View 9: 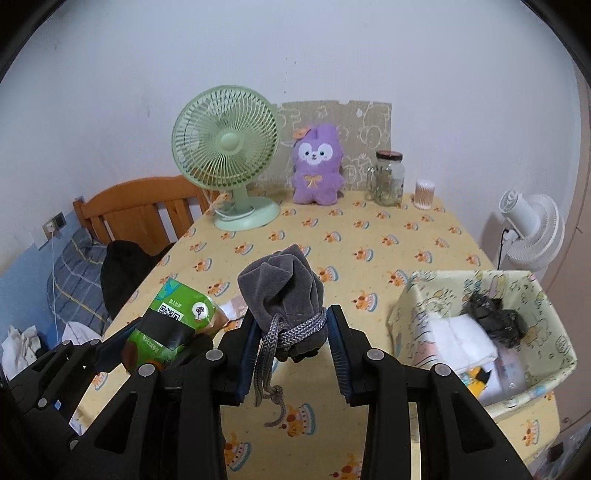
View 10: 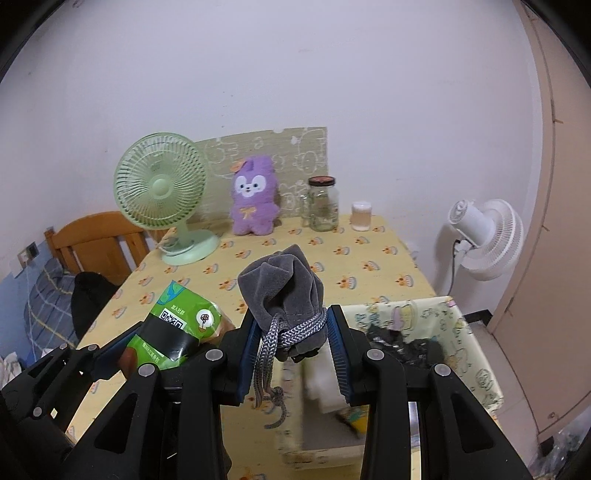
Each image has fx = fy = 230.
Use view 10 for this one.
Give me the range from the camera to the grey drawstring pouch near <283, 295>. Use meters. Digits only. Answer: 0.106
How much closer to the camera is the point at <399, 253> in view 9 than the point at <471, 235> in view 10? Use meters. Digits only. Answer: 0.156
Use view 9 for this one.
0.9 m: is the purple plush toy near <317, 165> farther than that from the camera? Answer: no
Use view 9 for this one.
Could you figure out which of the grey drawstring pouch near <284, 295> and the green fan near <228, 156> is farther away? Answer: green fan
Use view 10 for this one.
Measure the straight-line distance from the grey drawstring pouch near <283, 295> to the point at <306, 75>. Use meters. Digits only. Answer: 0.661
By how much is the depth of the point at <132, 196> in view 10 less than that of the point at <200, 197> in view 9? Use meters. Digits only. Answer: 0.342
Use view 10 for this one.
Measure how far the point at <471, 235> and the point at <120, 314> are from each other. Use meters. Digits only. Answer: 0.965
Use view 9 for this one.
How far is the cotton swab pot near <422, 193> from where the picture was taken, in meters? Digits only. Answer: 0.528
